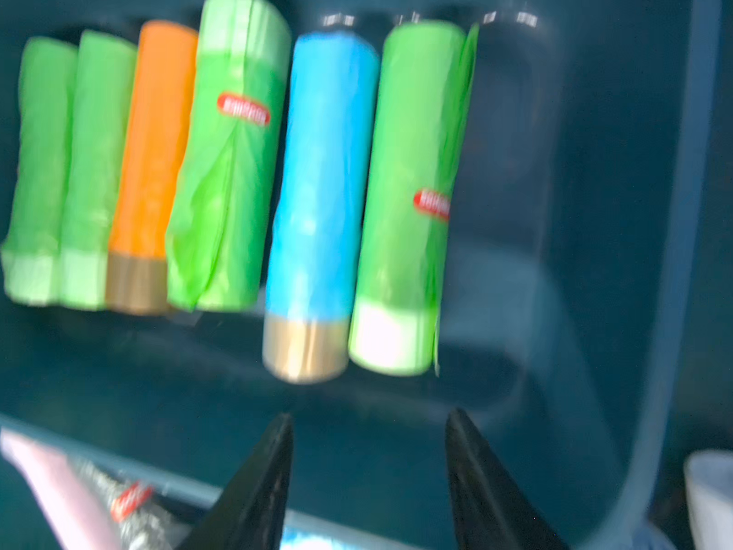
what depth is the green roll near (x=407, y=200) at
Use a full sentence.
From the viewpoint of this photo, the green roll near (x=407, y=200) is 13.0 centimeters away.

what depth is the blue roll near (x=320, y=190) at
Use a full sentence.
From the viewpoint of this photo, the blue roll near (x=320, y=190) is 13.6 centimeters away.

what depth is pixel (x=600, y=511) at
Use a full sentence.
From the viewpoint of this photo, pixel (x=600, y=511) is 10.7 centimeters away.

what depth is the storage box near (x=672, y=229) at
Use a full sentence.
From the viewpoint of this photo, the storage box near (x=672, y=229) is 9.5 centimeters away.

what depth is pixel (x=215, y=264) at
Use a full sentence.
From the viewpoint of this photo, pixel (x=215, y=264) is 14.3 centimeters away.

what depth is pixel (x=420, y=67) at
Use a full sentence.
From the viewpoint of this photo, pixel (x=420, y=67) is 12.8 centimeters away.

